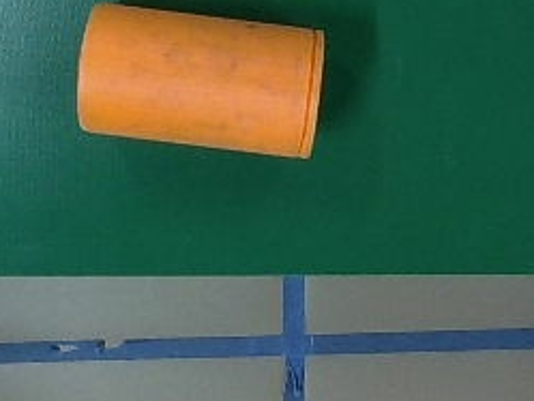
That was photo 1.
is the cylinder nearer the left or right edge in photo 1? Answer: Left
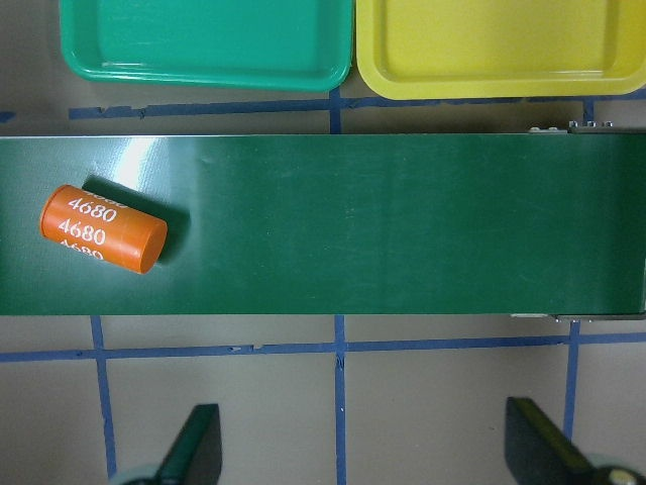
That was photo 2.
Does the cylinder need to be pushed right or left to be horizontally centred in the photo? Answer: Right
